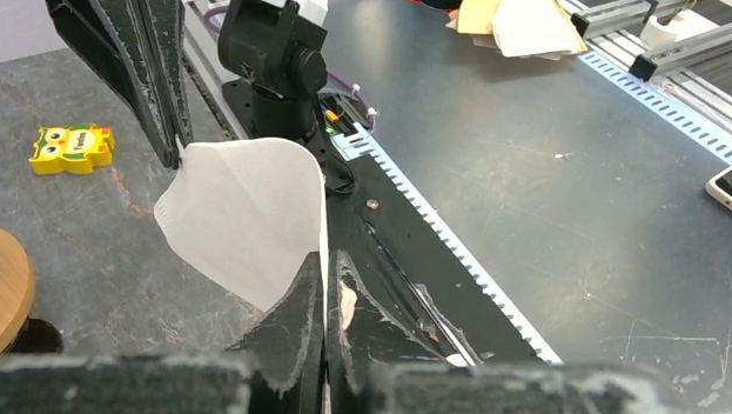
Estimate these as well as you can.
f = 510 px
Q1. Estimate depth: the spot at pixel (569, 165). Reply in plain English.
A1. The z-distance from the camera to the spot at pixel (569, 165) is 0.548 metres.

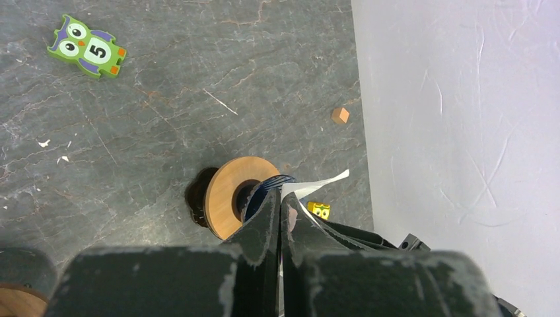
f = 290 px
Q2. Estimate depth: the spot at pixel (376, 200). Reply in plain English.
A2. The z-distance from the camera to the spot at pixel (376, 200) is 0.717 metres.

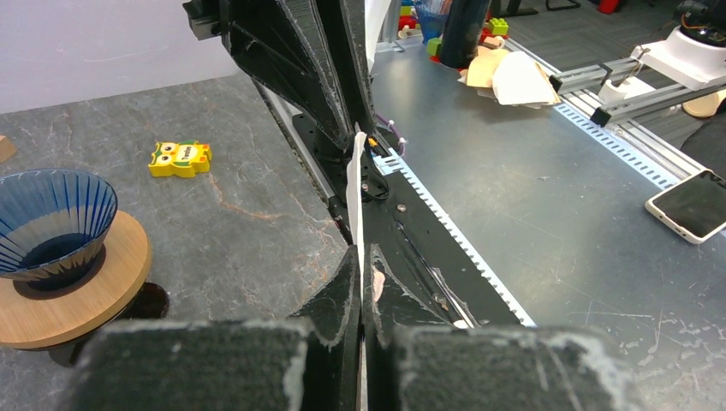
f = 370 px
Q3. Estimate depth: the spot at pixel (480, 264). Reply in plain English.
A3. The z-distance from the camera to the spot at pixel (480, 264) is 0.431 metres.

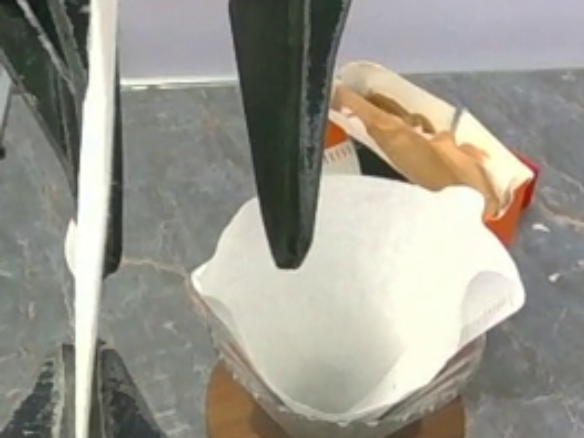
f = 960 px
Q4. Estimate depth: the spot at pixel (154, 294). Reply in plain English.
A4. The z-distance from the camera to the spot at pixel (154, 294) is 0.620 metres.

